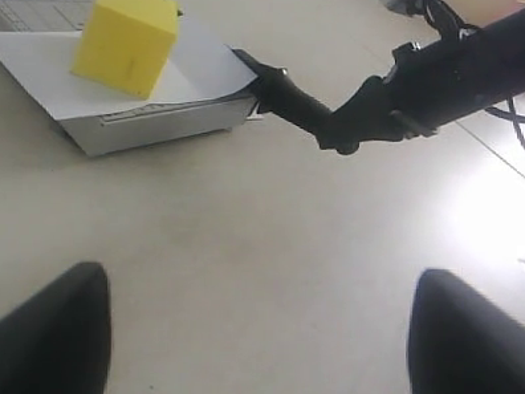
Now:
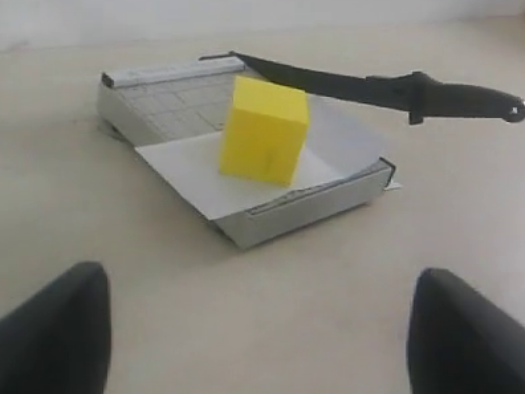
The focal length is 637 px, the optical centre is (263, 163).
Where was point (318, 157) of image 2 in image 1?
[182, 74]
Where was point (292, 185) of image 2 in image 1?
[151, 98]
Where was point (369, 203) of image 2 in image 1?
[229, 130]
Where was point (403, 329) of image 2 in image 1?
[245, 253]
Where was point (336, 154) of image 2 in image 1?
[202, 75]
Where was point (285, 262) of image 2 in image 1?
[135, 176]
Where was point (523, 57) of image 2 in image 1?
[394, 16]
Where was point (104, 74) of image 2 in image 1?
out of view
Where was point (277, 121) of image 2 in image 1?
[143, 25]
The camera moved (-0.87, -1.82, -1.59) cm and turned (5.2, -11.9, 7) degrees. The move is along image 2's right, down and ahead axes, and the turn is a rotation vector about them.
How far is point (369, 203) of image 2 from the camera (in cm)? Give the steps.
Same point in image 1: (229, 130)
Lens distortion: small
Without the rotation = (229, 130) rotated by (-5.2, 11.9, -7) degrees = (362, 184)
Shift in y = 184 - 203 = -19 px
Pixels from centre = 184 - 163 = 21 px
Depth = (focal length * move down - pixels from centre * move ahead) / shift = (637 * (-1.82) - 21 * (-1.59)) / (-19) = (-1159.34 - (-33.39)) / (-19) = -1125.95 / (-19) = 59.3 cm
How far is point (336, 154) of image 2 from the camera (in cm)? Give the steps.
Same point in image 1: (202, 75)
Lens distortion: small
Without the rotation = (202, 75) rotated by (-5.2, 11.9, -7) degrees = (328, 133)
Shift in y = 133 - 154 = -21 px
Pixels from centre = 133 - 163 = -30 px
Depth = (focal length * move down - pixels from centre * move ahead) / shift = (637 * (-1.82) - (-30) * (-1.59)) / (-21) = (-1159.34 - 47.7) / (-21) = -1207.04 / (-21) = 57.5 cm
